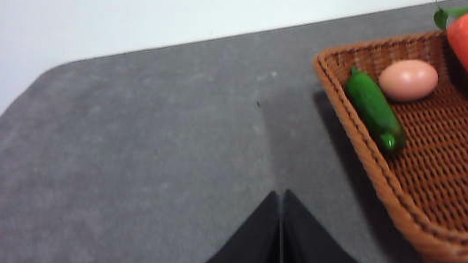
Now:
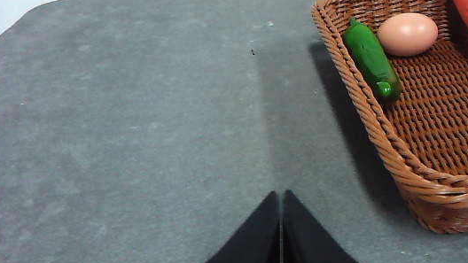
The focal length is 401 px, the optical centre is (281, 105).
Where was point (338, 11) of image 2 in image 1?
[338, 62]
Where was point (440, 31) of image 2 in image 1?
[441, 74]
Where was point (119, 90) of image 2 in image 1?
[130, 151]
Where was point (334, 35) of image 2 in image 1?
[336, 88]
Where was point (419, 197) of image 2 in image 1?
[432, 258]
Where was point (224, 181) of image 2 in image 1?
hidden
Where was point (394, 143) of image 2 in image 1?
[402, 200]
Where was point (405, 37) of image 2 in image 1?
[406, 83]
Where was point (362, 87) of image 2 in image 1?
[366, 141]
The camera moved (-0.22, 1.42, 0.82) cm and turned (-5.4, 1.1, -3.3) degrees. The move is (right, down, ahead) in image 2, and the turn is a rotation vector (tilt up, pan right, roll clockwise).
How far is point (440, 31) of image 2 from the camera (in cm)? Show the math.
Match in image 1: (441, 74)
Lens distortion: small
With the camera's turn undone = (441, 74) rotated by (5.4, -1.1, 3.3) degrees = (436, 45)
Disparity in y = 45 − 31 = 14 px
Pixels from centre = 45 − 105 = -60 px
Depth = (focal length × move down − pixels from centre × move ahead) ÷ disparity = (401 × 1.42 − (-60) × 0.82) ÷ 14 = (569.42 − (-49.2)) ÷ 14 = 618.62 ÷ 14 = 44.2 cm
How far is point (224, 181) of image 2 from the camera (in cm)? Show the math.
Match in image 1: hidden, so can't triangulate
Estimated depth ≈ 30.0 cm
